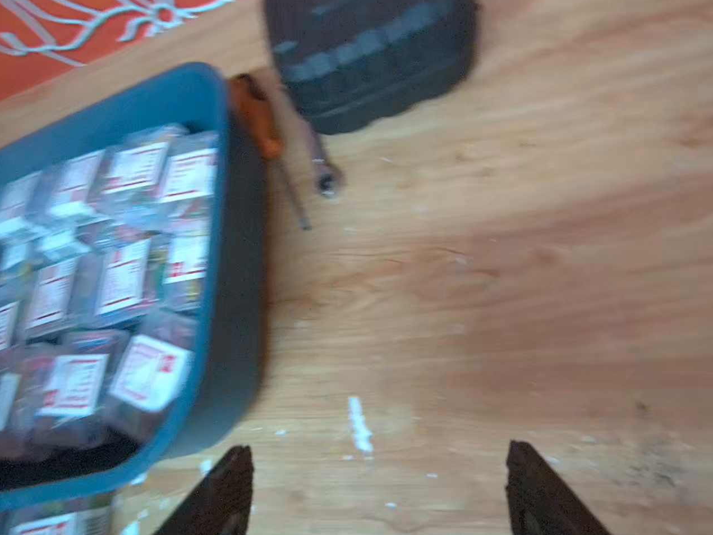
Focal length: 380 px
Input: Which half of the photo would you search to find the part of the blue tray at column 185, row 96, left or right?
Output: left
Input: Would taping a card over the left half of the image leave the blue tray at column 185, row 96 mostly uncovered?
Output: no
